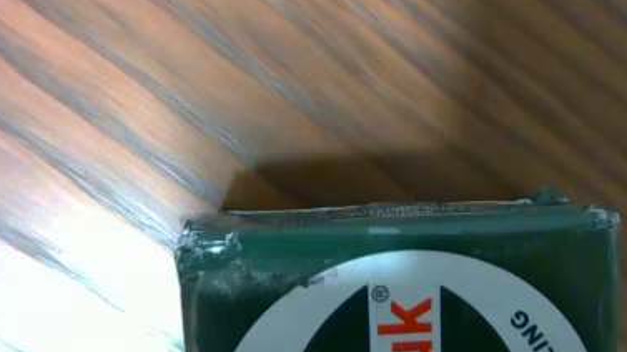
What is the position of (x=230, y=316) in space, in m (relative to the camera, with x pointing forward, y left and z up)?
(0.071, 0.011, -0.018)

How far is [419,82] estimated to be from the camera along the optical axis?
0.096 meters

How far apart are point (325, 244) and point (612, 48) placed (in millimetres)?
69

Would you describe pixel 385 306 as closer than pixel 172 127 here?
Yes

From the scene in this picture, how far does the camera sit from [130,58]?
95 mm

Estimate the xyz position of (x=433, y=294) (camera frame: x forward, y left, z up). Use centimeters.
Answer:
(6.9, -1.6, -1.6)

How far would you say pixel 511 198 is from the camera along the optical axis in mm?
97

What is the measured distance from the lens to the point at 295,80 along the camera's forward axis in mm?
96

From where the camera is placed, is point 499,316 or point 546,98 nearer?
point 499,316

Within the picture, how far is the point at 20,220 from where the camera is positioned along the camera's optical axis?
0.317 ft

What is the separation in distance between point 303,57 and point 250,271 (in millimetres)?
42

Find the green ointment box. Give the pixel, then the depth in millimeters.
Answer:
(401,344), 70 millimeters

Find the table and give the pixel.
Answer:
(108, 115)

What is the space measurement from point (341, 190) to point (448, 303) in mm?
34

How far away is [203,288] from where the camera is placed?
0.233ft

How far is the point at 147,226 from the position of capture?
97mm

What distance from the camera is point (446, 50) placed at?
9.6 cm

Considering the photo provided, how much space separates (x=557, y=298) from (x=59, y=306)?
82 millimetres
